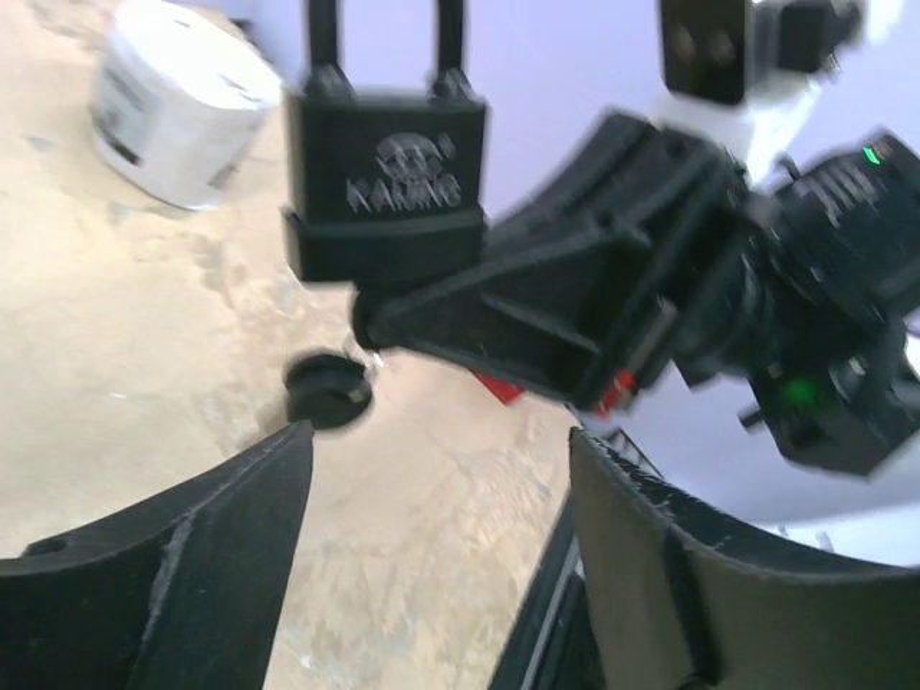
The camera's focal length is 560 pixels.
Query: how far away is the black padlock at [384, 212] from the gripper's fingertips in x, y and z? use cm and camera axes x right, y forward, z up, measuring from the fingertips.
Result: [-1.4, -0.1, 6.0]
Query: Please determine the vector pointing from the gripper's fingertips to the white roll, with components in cm along the camera axes (x right, y forward, z up).
Result: [-19.3, 24.1, 20.4]
